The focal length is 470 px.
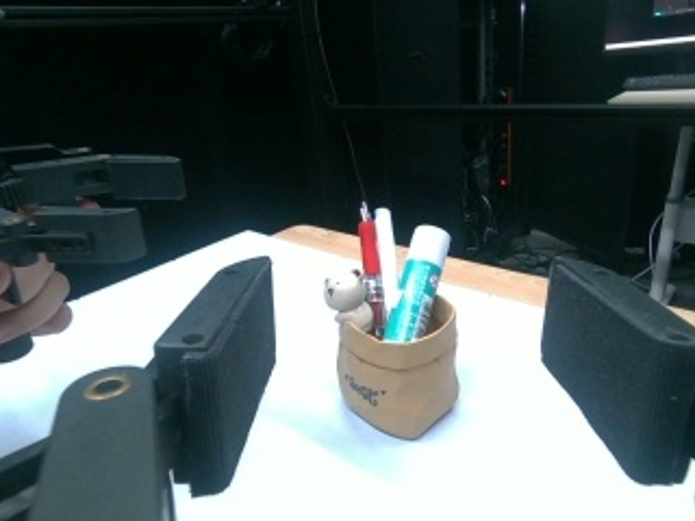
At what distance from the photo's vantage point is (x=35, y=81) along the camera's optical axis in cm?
102.2

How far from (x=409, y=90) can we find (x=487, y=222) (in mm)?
757

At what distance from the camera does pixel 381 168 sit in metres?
1.575

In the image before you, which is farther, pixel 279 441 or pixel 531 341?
pixel 531 341

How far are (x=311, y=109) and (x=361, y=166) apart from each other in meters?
0.249

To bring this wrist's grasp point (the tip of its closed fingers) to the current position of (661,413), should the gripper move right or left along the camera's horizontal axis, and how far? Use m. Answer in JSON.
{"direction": "right", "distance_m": 0.033}

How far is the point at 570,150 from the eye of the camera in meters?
1.791

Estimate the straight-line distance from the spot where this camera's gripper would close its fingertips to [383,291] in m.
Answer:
0.200

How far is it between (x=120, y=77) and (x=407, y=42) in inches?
31.61

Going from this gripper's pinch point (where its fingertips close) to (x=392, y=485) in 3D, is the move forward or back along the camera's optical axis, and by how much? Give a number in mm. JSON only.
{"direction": "forward", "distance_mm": 163}

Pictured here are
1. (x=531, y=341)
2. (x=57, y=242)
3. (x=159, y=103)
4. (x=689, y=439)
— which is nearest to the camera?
(x=689, y=439)

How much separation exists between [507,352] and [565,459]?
0.112 meters

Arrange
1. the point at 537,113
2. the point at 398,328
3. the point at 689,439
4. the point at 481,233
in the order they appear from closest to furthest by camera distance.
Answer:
the point at 689,439
the point at 398,328
the point at 537,113
the point at 481,233

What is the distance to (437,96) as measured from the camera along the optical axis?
1499 millimetres

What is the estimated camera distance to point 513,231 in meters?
2.183

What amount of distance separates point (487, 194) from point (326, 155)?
807mm

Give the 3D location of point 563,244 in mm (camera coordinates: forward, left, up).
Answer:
(2139, -995, 75)

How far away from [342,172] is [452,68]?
48.3 cm

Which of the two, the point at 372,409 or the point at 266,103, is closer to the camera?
the point at 372,409

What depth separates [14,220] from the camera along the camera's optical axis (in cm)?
19.2

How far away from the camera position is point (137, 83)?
117.2 cm

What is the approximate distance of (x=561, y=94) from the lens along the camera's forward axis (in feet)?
5.917

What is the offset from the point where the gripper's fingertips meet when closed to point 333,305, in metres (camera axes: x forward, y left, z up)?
(0.187, 0.020, -0.021)

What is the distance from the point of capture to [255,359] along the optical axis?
8.8cm

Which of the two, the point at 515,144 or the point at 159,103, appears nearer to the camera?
the point at 159,103

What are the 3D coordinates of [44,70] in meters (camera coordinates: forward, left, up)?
(1.031, 0.654, 0.412)

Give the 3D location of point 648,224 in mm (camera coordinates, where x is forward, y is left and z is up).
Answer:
(1701, -1110, 133)
